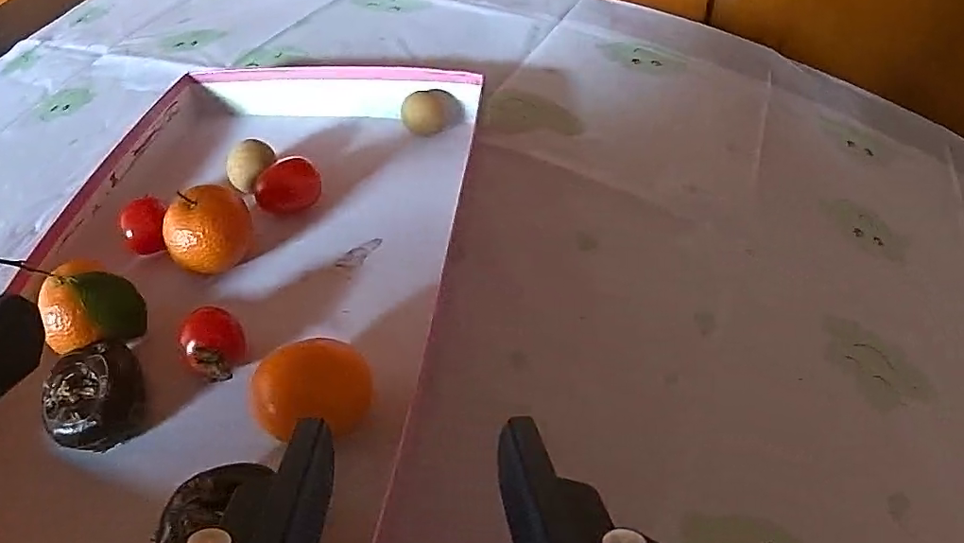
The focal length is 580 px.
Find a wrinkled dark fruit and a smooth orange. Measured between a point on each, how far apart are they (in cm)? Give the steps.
Wrinkled dark fruit: at (94, 387), depth ≈ 18.2 cm
Smooth orange: at (314, 378), depth ≈ 17.7 cm
Gap in the image plane ≈ 8.3 cm
Depth gap = 18.2 - 17.7 = 0.5 cm
Total distance = √(gap in the image plane² + depth gap²) = √(8.3² + 0.5²) = 8.3 cm
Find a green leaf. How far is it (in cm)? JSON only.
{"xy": [109, 297], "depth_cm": 20.7}
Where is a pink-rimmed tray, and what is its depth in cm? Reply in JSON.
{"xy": [356, 268], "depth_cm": 24.5}
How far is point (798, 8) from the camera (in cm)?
36.2
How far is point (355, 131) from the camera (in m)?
0.313
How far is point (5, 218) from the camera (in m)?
0.300
